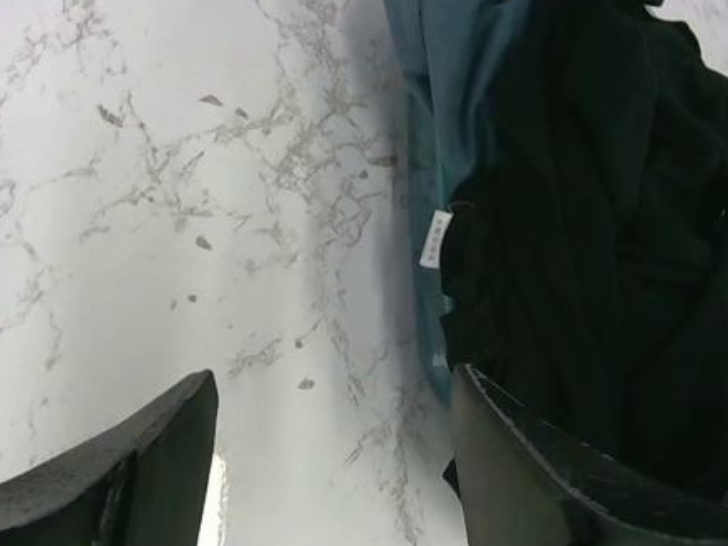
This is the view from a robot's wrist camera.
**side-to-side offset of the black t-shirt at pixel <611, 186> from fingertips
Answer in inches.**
right 5.5 in

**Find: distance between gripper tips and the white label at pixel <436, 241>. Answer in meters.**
roughly 0.208 m

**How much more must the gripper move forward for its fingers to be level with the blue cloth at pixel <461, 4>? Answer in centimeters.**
roughly 27.7 cm

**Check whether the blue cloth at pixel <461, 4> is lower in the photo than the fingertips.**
no

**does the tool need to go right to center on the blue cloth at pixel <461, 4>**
yes

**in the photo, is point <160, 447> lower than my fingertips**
yes

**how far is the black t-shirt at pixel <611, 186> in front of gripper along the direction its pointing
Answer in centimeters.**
roughly 17.1 cm

